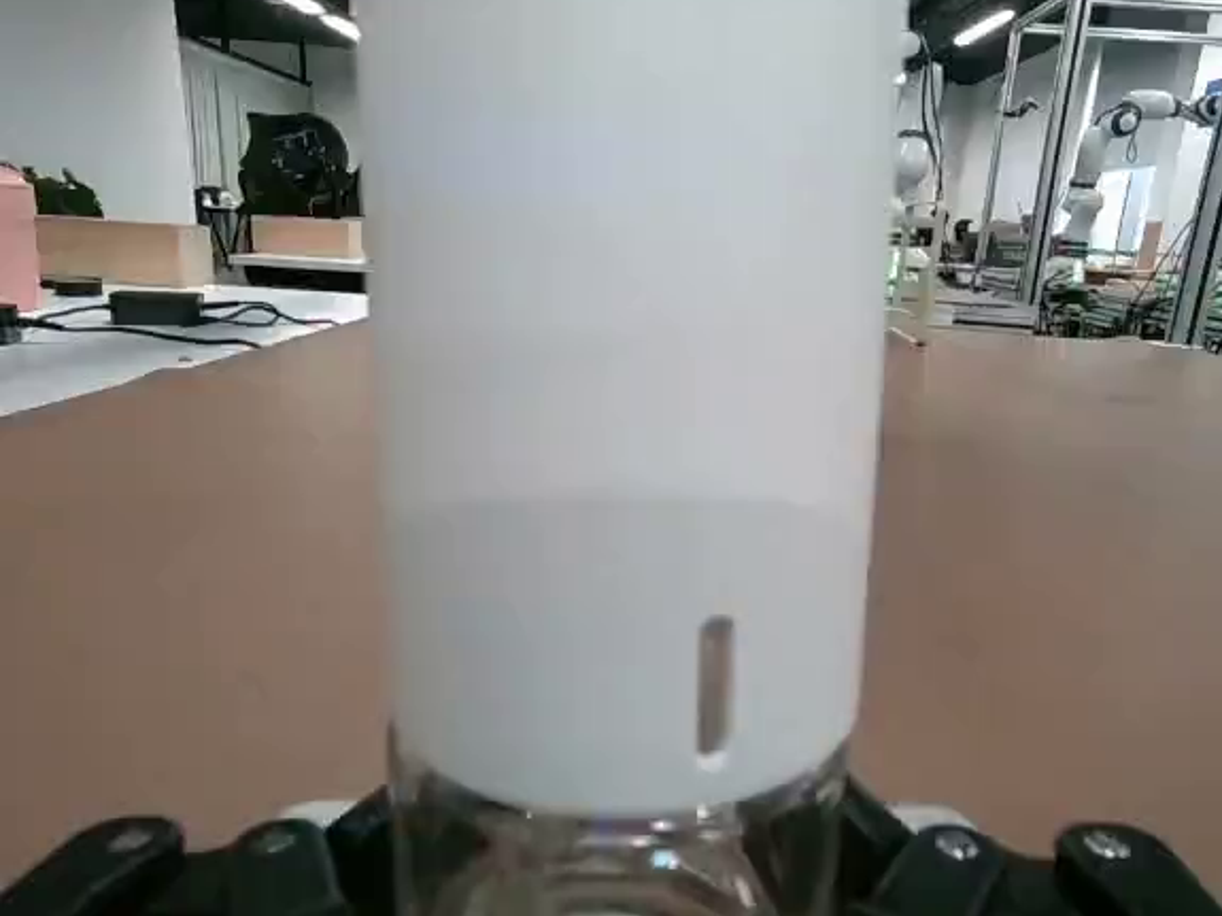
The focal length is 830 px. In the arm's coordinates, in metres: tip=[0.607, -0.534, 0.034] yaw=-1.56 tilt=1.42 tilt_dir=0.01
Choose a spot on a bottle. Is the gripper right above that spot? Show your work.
Bottle: pixel (630, 455)
Where the gripper would land: (633, 895)
Offset right in the picture ≈ 0.000 m
Offset up in the picture ≈ -0.057 m (measured parallel to the ground, though from here the point appears above the landing spot)
Picture right, in the arm's axes = (cos(yaw), sin(yaw)) = (cos(-1.56), sin(-1.56)) = (0.011, -1.000)
Picture up, in the arm's axes = (-sin(yaw), cos(yaw)) = (1.000, 0.011)
Move = offset right * picture right + offset up * picture up = 0.000 * (0.011, -1.000) + (-0.057) * (1.000, 0.011) = (-0.057, -0.001) m
Goal = tip + move = (0.607, -0.534) + (-0.057, -0.001) = (0.550, -0.535) m
Length of the move = sqrt((-0.057)^2 + (-0.001)^2) = 0.057 m
Lined up (within 0.02 m)? 0.057 >= 0.02, so no
